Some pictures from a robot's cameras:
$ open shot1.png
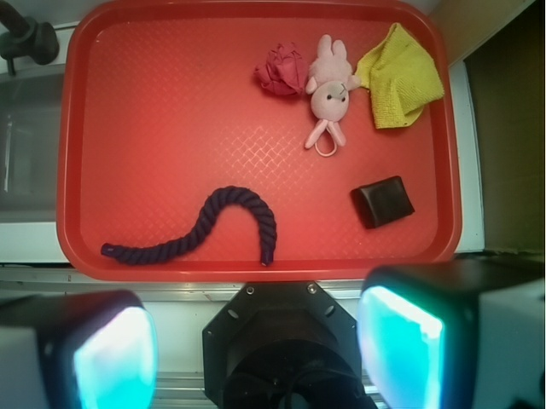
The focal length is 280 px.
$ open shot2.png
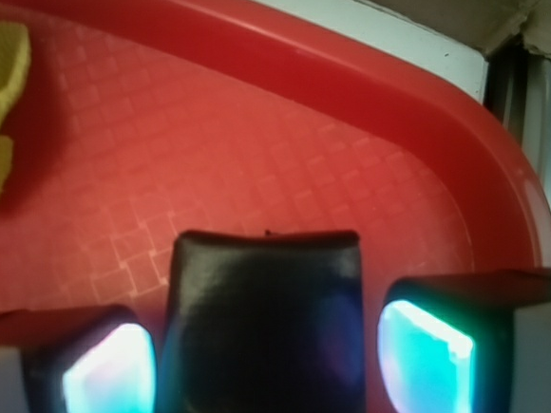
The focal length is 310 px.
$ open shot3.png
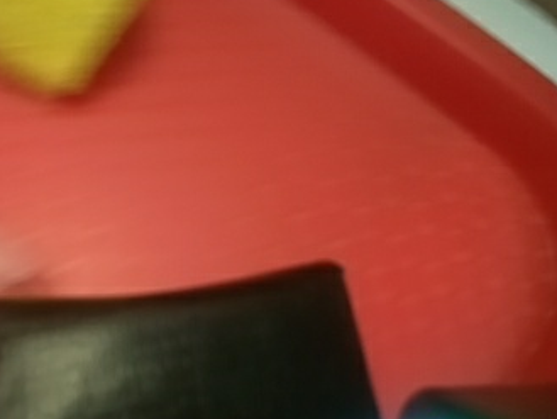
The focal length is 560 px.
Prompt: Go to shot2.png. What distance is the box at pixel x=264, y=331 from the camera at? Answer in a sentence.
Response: The camera is 61 millimeters from the box at pixel x=264, y=331.

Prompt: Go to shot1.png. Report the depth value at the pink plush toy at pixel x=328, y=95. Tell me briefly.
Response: Somewhere near 268 millimeters.

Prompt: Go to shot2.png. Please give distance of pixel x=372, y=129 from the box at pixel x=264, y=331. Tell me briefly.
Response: Best guess: 72 millimeters.

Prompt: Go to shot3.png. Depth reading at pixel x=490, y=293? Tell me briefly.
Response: Estimated at 159 millimeters.

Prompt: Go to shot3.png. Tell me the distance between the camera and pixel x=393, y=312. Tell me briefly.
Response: Maybe 150 millimeters.

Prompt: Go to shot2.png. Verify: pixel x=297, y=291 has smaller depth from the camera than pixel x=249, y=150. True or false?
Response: true

